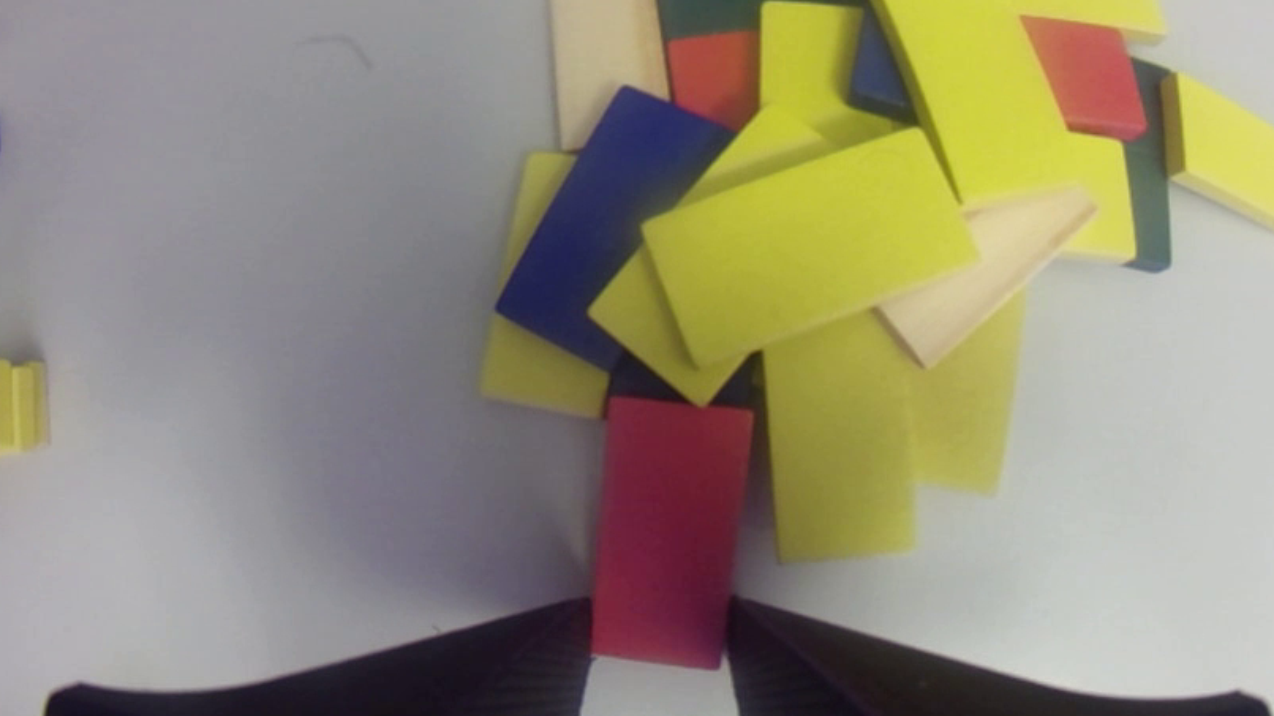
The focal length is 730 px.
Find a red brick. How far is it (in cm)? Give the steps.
Position in the image: (669, 523)
Opposite edges: (596, 525), (737, 539)
Apparent size = √((737 - 596)² + (539 - 525)²) = 142 px
True size ≈ 2.4 cm
Depth = focal length × true size / apparent size = 730 × 2.4 / 142 = 12.3 cm
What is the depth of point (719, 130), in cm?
10.4
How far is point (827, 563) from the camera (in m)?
0.115
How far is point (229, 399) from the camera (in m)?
0.125
